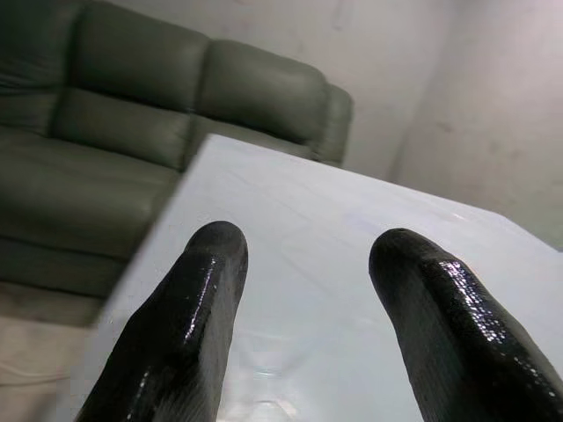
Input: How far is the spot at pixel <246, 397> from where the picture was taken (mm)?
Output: It's roughly 191 mm from the lens.
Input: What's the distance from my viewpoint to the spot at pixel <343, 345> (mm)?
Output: Depth: 258 mm.
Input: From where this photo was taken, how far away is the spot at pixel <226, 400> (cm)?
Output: Maybe 18.5 cm.
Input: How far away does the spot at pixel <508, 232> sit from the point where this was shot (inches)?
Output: It's about 29.8 in away.
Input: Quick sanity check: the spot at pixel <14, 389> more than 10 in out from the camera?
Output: yep
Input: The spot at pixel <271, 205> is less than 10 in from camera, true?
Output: nope
